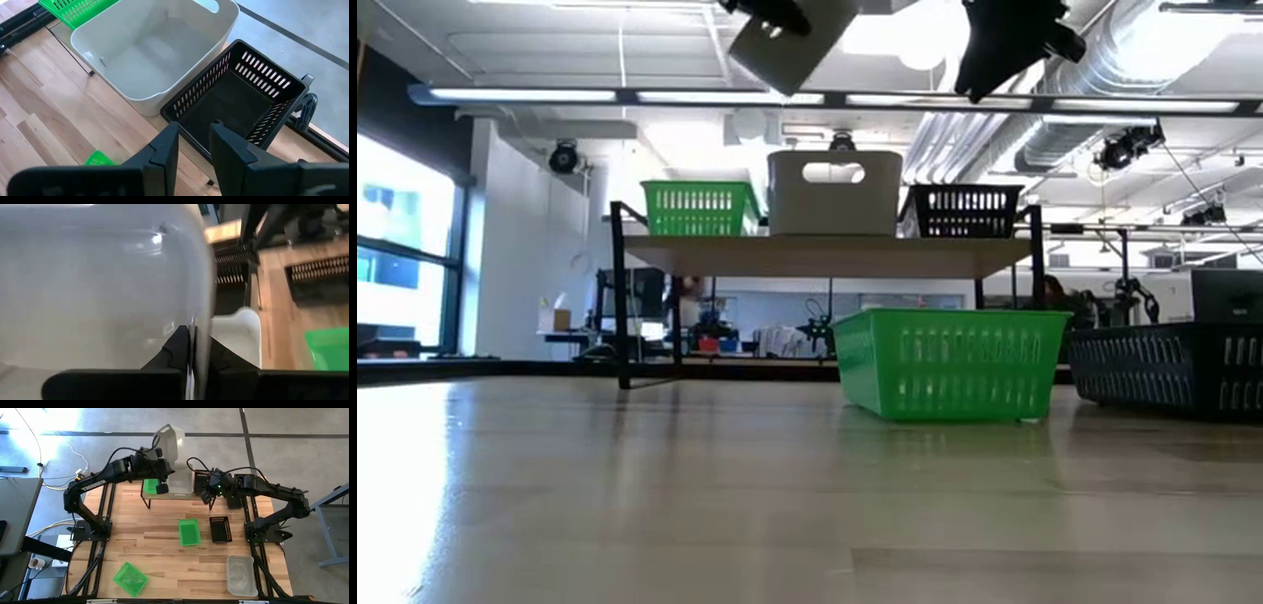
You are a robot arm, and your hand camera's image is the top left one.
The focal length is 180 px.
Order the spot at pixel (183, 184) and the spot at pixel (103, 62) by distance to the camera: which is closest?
The spot at pixel (103, 62), I think.
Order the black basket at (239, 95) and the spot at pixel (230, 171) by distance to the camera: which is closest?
The spot at pixel (230, 171), I think.
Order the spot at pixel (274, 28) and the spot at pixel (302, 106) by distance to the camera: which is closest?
The spot at pixel (302, 106), I think.
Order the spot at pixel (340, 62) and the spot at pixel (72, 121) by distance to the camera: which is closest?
The spot at pixel (72, 121), I think.
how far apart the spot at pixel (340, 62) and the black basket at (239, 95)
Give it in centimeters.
The distance is about 175.0 cm.
